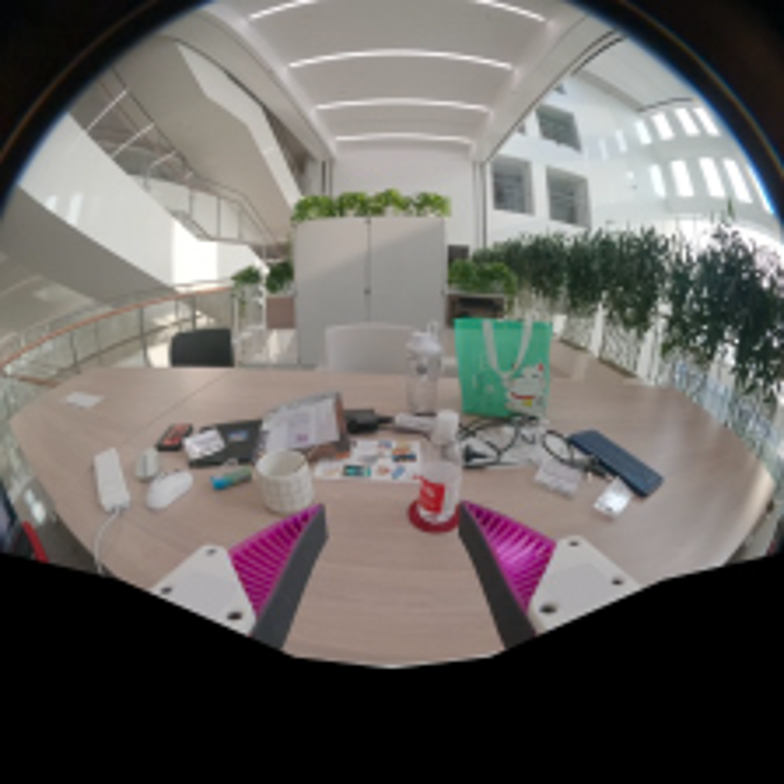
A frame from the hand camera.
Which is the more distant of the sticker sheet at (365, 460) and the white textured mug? The sticker sheet.
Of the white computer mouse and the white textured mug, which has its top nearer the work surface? The white computer mouse.
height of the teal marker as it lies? 0.025 m.
